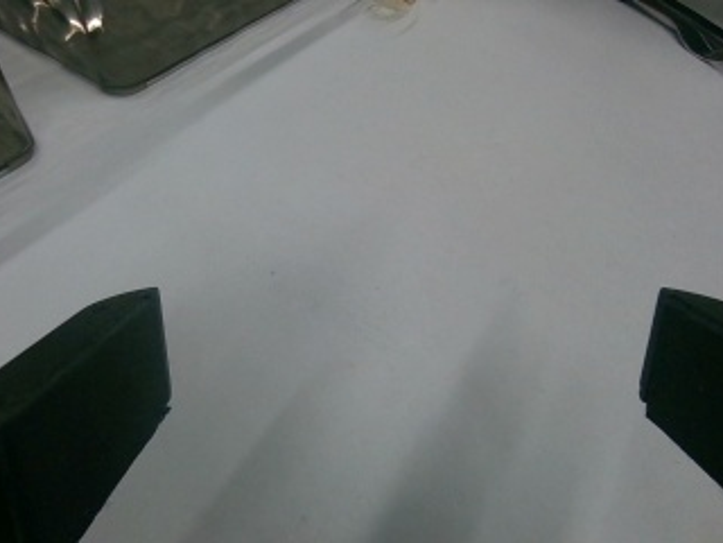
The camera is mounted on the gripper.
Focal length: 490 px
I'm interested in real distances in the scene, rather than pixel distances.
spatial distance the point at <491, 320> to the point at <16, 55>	220 millimeters.
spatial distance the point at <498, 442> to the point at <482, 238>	75 millimeters.
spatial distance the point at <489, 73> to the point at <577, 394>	170 millimeters.
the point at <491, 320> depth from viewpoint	160 millimeters.
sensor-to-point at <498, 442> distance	136 millimeters.
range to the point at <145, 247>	157 millimeters.
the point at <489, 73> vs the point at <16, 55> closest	The point at <16, 55>.
